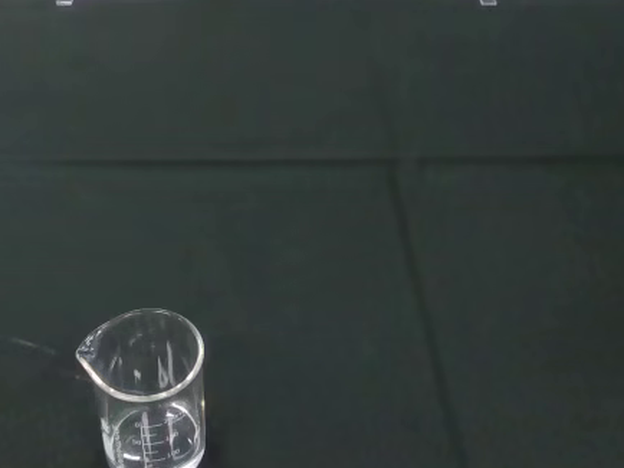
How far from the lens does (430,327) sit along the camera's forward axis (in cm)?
66.6

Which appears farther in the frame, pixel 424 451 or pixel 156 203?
pixel 156 203

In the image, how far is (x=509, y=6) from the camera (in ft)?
3.413

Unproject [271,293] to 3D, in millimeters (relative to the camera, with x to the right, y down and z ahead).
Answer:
(-32, 46, 682)

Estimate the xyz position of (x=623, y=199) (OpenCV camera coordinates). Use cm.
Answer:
(27.3, -3.1, 78.9)

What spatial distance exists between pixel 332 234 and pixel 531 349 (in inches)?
7.20

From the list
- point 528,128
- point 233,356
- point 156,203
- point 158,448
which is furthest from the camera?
point 528,128

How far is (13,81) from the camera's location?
876 millimetres

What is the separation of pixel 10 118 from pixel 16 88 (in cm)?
5.3

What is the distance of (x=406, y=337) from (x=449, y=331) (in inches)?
1.31

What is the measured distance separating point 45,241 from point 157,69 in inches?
10.58

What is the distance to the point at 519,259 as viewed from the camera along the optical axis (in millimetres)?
725

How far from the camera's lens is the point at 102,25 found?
96.6 centimetres

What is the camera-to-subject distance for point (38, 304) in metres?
0.660

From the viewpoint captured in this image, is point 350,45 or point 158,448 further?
point 350,45

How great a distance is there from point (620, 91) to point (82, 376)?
0.616 meters

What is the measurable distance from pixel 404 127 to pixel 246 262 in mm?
241

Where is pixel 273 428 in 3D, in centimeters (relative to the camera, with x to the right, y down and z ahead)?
(-2.6, 13.0, 59.3)

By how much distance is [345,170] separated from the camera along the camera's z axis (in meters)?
0.799

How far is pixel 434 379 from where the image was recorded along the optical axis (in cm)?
63.0

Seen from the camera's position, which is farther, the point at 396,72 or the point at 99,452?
the point at 396,72

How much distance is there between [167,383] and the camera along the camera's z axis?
1.778 feet

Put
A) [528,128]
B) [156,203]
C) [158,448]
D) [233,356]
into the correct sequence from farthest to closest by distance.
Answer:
[528,128] > [156,203] > [233,356] > [158,448]
